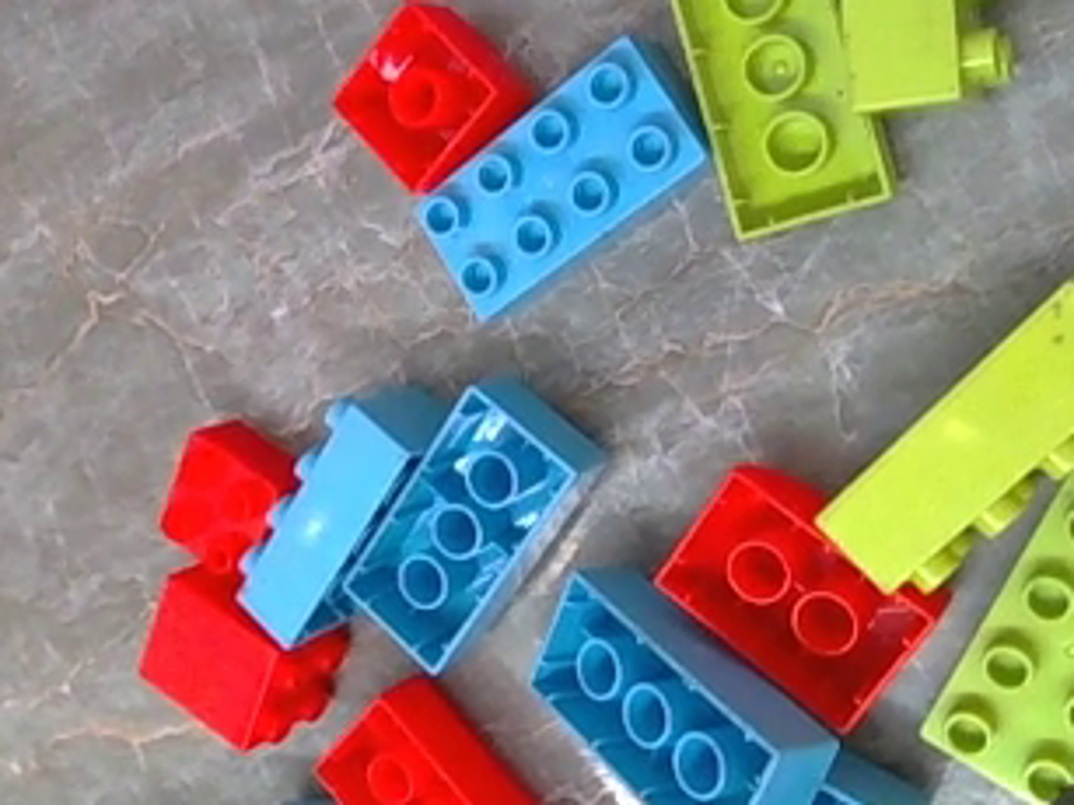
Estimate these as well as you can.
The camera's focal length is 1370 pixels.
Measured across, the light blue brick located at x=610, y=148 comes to 3 cm.
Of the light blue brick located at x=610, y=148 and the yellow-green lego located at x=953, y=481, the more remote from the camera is the light blue brick.
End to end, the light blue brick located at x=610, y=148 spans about 7 cm.
